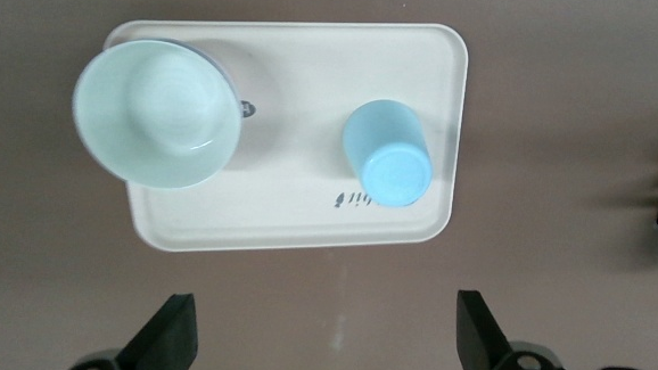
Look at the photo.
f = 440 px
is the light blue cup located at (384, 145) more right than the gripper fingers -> yes
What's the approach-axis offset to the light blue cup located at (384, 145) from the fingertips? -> 17.3 centimeters
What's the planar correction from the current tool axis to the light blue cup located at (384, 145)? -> right 3.1 centimeters / up 3.9 centimeters
